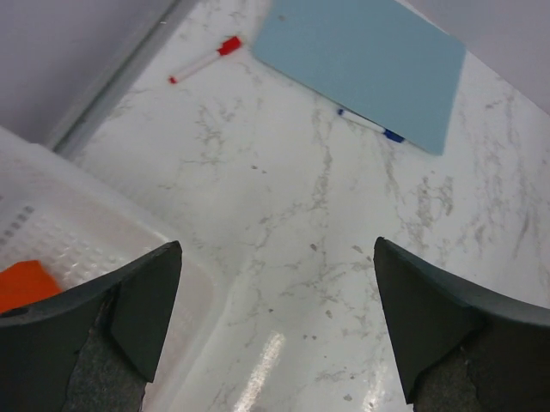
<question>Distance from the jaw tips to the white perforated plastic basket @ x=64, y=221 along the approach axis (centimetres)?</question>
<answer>The white perforated plastic basket: 13.0 centimetres.</answer>
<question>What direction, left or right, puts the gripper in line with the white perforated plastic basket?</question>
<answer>Left, as far as I can tell.</answer>
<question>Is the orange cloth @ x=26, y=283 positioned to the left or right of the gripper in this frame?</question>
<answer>Easy: left.</answer>
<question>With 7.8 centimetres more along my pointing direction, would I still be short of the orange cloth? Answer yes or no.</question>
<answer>no</answer>
